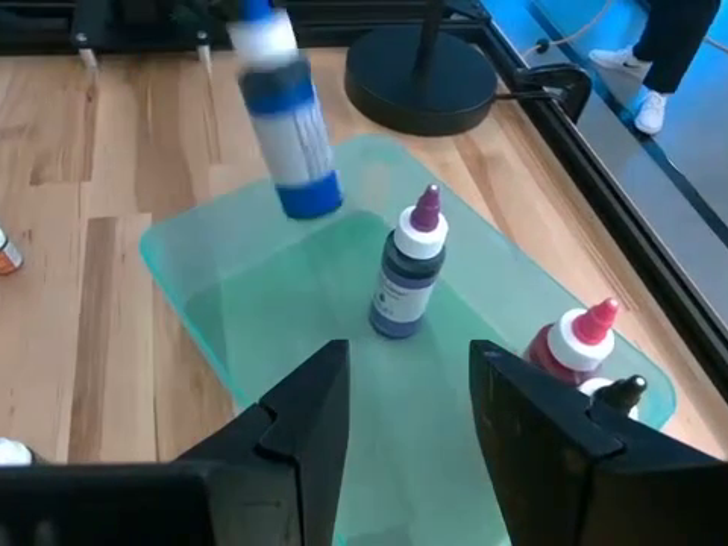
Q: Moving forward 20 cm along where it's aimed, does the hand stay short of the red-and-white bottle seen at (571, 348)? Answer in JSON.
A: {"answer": false}
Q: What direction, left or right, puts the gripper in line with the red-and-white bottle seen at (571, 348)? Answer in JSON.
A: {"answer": "right"}
